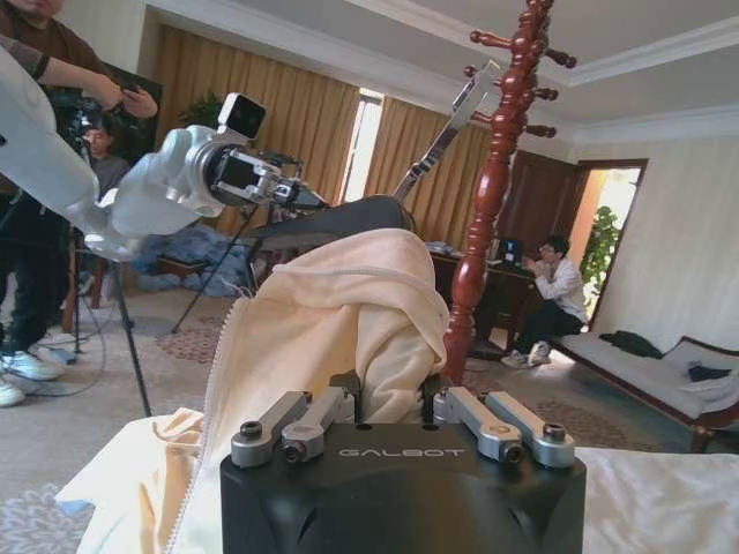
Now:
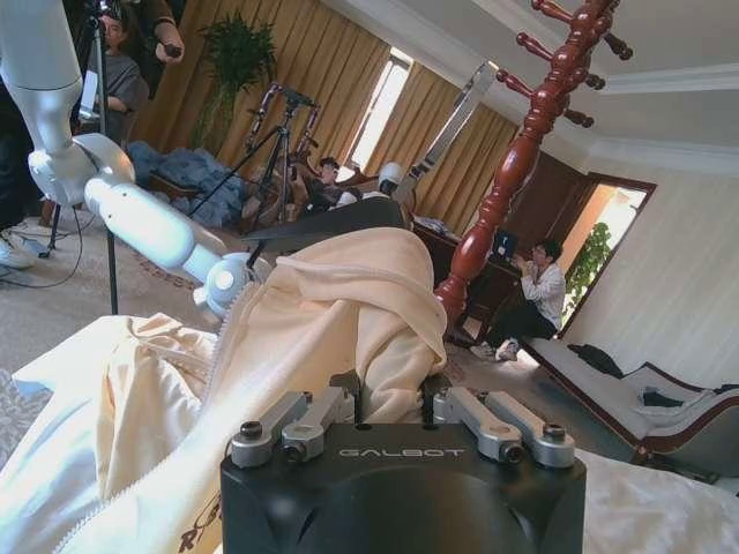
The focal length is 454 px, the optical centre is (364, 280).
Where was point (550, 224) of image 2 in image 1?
[552, 219]
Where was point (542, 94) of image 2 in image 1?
[499, 118]
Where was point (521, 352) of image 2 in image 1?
[553, 353]
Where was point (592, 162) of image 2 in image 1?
[580, 150]
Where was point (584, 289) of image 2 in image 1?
[603, 274]
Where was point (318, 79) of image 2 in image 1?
[297, 133]
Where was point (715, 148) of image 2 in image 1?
[696, 111]
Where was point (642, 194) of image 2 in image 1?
[637, 170]
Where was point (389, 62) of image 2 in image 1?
[361, 102]
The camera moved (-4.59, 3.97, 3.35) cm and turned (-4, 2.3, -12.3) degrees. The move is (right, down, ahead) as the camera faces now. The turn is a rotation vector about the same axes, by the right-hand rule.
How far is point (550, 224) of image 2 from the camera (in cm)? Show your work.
Match in image 1: (552, 219)
Lens distortion: small
Corrected for the turn = (552, 219) rotated by (4, -2.3, 12.3) degrees = (545, 227)
Disparity in x = 545 − 550 = -5 px, too small to triangulate
Depth by eye ≈ 518.5 cm
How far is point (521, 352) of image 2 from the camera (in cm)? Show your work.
Match in image 1: (553, 353)
Lens distortion: small
Corrected for the turn = (553, 353) rotated by (4, -2.3, 12.3) degrees = (514, 356)
Disparity in x = 514 − 521 = -7 px, too small to triangulate
Depth by eye ≈ 471.5 cm
